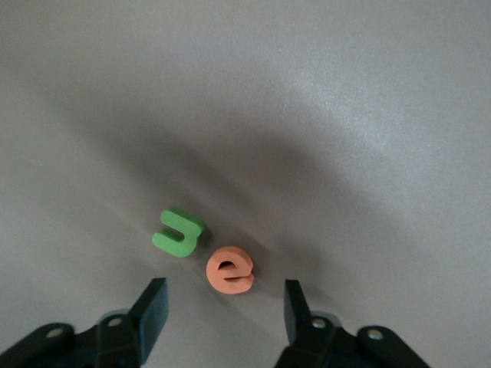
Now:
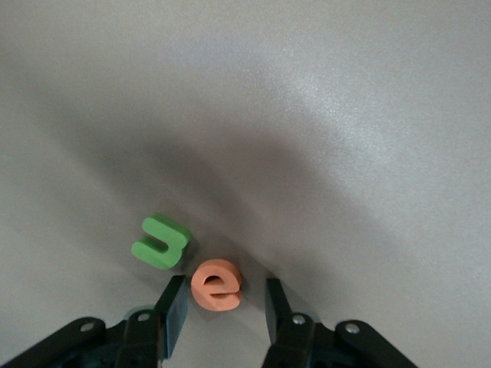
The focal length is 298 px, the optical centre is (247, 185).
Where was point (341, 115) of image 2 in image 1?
[336, 107]
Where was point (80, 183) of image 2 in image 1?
[104, 182]
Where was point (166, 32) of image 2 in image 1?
[173, 42]
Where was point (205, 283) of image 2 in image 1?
[219, 268]
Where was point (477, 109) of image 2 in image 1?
[467, 93]
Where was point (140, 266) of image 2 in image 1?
[160, 255]
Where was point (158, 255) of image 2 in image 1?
[176, 244]
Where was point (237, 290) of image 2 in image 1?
[248, 274]
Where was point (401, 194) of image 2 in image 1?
[398, 178]
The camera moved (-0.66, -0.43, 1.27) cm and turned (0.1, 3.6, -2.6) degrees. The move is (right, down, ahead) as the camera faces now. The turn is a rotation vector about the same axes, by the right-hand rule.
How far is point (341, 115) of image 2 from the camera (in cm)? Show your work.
Same point in image 1: (336, 107)
Lens distortion: small
Corrected for the turn = (336, 107) rotated by (-0.1, -3.6, 2.6) degrees = (319, 112)
Parallax in x = 319 - 341 = -22 px
Pixels from centre = 319 - 247 = 72 px
Depth = (focal length * move right - pixels from centre * move ahead) / parallax = (298 * (-0.66) - 72 * 1.27) / (-22) = (-196.68 - 91.44) / (-22) = -288.12 / (-22) = 13.1 cm
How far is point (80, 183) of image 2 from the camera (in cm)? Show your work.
Same point in image 1: (104, 182)
Lens distortion: small
Corrected for the turn = (104, 182) rotated by (-0.1, -3.6, 2.6) degrees = (81, 175)
Parallax in y = 175 - 183 = -8 px, too small to triangulate
Depth: about 15.3 cm
